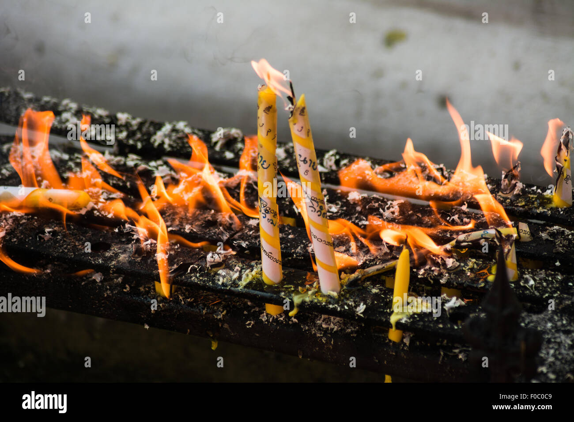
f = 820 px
| more distant: the point at (252, 219) or the short yellow candle located at (401, 288) | The point at (252, 219) |
| range to the leaning candle located at (315, 198) | 78.8 cm |
| dist the short yellow candle located at (401, 288) to the leaning candle located at (315, 198) | 12.6 cm |
